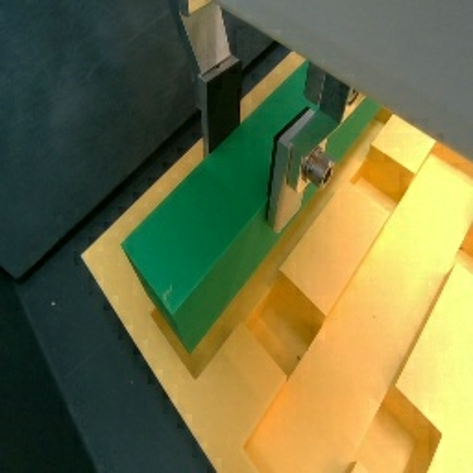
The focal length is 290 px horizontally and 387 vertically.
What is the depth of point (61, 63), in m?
0.24
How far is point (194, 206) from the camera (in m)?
0.13
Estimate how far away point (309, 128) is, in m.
0.11
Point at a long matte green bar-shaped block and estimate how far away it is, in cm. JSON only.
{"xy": [196, 250], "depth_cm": 12.2}
